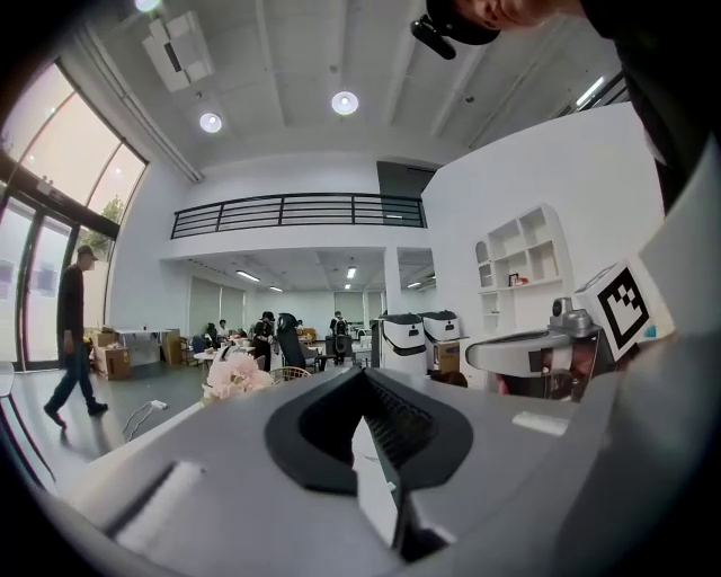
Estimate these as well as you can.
The blooms at x=234, y=374 closer than the point at x=420, y=305?
=> Yes.
Depth-wise, how much farther is the point at x=297, y=203 than the point at x=477, y=316?
=> Approximately 1.26 m.
How far is the point at x=279, y=188 from where the picture was taken?
=> Approximately 3.42 m.
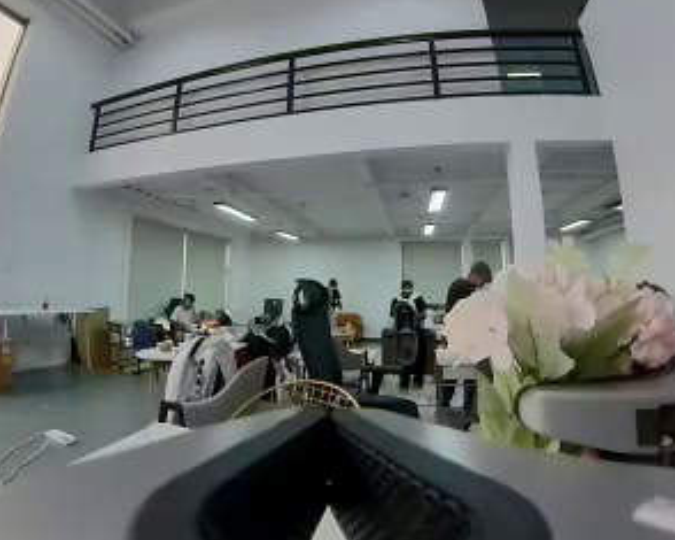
The point at x=526, y=201 closer than the point at x=143, y=244?
=> Yes.
Depth-wise, how much farther is the point at x=324, y=249 than the point at x=203, y=58?
=> Approximately 3.40 m.
How far is the point at x=510, y=109 from where the picture was taken?
=> Approximately 2.80 m.
